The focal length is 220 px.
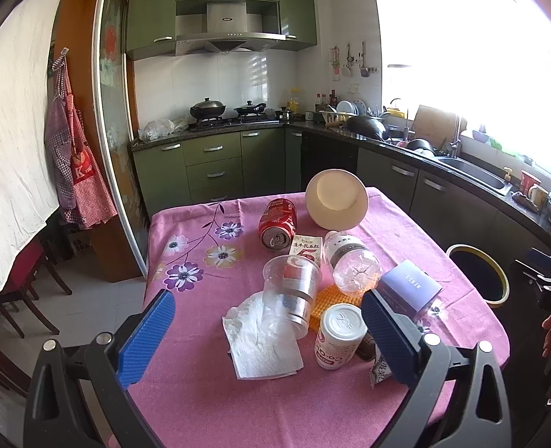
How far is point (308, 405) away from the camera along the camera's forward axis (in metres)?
0.184

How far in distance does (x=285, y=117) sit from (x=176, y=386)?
2.183 metres

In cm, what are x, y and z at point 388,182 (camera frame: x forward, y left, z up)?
(101.1, -56.7, 20.7)

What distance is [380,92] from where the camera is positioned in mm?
1412

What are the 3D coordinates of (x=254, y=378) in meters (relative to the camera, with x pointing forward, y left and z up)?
(0.195, 0.020, -0.162)

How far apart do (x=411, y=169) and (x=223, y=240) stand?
0.875m

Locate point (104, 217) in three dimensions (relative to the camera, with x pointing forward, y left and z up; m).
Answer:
(1.020, 0.981, 0.046)

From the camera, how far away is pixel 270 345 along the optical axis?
0.781 feet

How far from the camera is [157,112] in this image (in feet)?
5.730

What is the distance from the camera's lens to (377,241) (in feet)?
1.463

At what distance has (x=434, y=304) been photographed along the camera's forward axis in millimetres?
287

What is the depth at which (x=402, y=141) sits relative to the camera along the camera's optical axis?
1174mm

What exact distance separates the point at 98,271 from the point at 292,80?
8.816 feet

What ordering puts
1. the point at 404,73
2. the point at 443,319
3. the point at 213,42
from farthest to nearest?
1. the point at 213,42
2. the point at 404,73
3. the point at 443,319

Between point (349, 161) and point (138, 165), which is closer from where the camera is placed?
point (349, 161)

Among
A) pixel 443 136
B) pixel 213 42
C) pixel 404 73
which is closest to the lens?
pixel 443 136

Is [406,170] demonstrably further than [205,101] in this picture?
No

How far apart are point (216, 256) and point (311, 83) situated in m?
2.261

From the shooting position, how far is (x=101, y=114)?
0.777 metres

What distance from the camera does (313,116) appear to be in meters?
1.950

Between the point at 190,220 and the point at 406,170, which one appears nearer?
the point at 190,220

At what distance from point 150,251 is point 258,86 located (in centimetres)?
218.8

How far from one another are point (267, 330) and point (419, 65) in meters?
1.847
